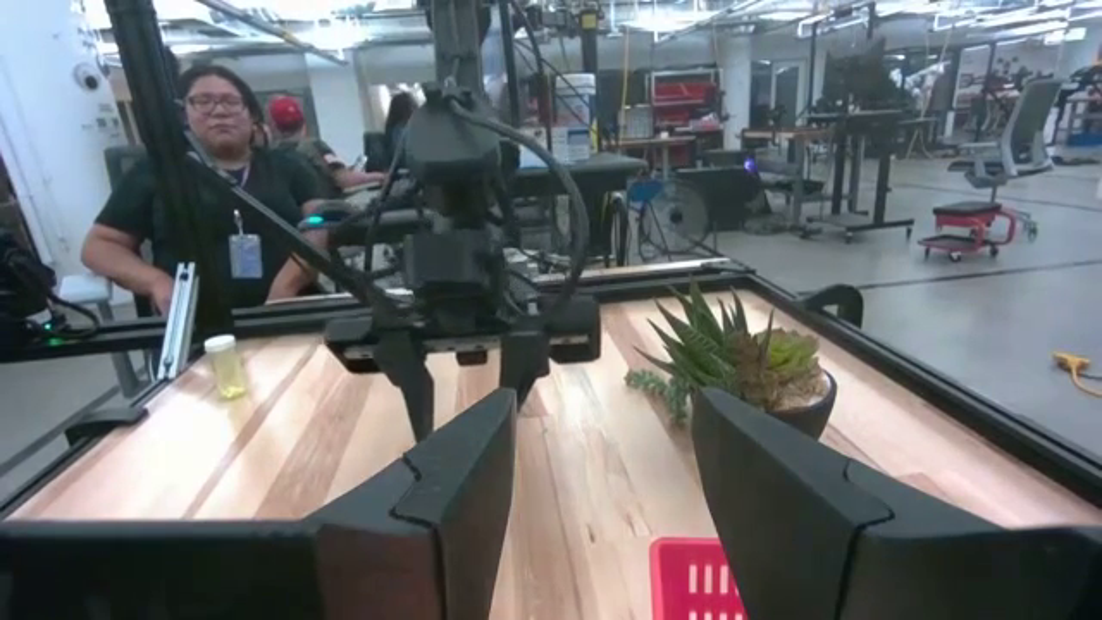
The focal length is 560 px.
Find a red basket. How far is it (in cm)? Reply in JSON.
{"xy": [694, 591], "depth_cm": 25.9}
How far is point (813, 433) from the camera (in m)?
0.39
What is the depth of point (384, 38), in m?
3.88
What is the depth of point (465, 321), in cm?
37.4
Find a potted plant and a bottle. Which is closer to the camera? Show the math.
Potted plant: at (760, 364), depth ≈ 37.9 cm
Bottle: at (219, 345), depth ≈ 57.5 cm
Depths: 37.9 < 57.5
Answer: potted plant
